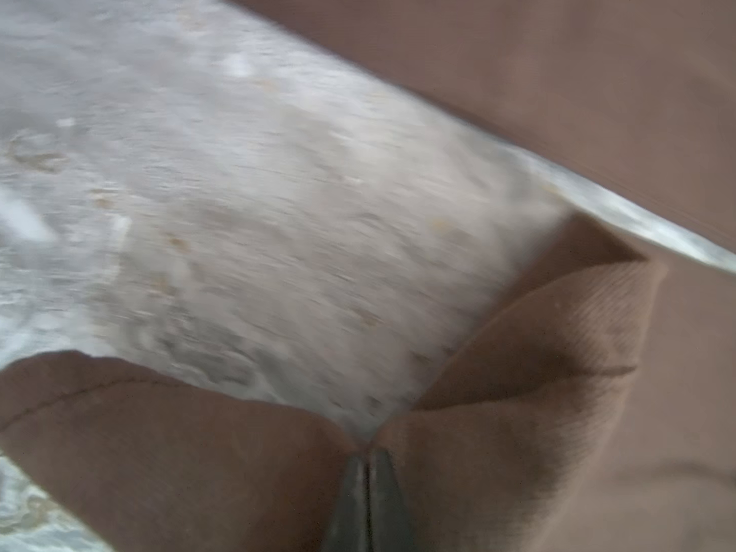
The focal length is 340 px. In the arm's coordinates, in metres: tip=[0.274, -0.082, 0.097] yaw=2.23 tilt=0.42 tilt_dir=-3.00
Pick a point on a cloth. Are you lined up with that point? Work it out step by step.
Cloth: at (674, 78)
Spot straight below the gripper: (326, 360)
Error right in the image ≈ 0.212 m
Error up in the image ≈ 0.151 m
Image right, in the arm's axes = (cos(yaw), sin(yaw)) = (cos(2.23), sin(2.23)) = (-0.612, 0.790)
Image up, in the arm's axes = (-sin(yaw), cos(yaw)) = (-0.790, -0.612)
Move = error right · image right + error up · image up = 0.212 · (-0.612, 0.790) + 0.151 · (-0.790, -0.612) = (-0.249, 0.075) m
New position = tip + move = (0.274, -0.082) + (-0.249, 0.075) = (0.025, -0.007) m
Length of the move = √((-0.249)² + 0.075²) = 0.260 m
Lined up (within 0.02 m)? 0.260 ≥ 0.02, so no
